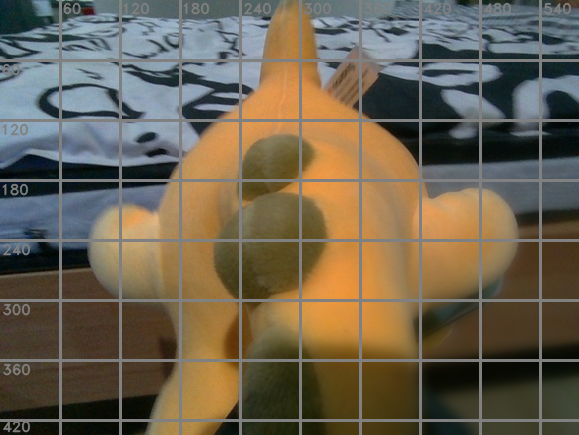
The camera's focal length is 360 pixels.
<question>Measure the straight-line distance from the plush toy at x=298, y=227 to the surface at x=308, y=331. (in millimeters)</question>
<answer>roughly 20 millimetres</answer>
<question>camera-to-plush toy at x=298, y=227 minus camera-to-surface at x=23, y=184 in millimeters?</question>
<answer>roughly -192 millimetres</answer>
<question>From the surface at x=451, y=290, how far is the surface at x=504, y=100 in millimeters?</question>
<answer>roughly 286 millimetres</answer>
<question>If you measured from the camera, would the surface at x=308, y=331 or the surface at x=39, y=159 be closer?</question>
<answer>the surface at x=308, y=331</answer>
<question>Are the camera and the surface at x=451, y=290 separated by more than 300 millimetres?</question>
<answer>no</answer>
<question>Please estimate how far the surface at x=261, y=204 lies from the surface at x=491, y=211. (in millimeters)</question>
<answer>roughly 107 millimetres</answer>
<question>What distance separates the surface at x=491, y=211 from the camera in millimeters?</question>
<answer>roughly 139 millimetres</answer>
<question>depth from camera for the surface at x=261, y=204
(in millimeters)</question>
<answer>roughly 74 millimetres</answer>
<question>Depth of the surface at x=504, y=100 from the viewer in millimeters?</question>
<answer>roughly 334 millimetres</answer>
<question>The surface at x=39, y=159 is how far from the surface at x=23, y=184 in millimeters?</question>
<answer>roughly 22 millimetres</answer>
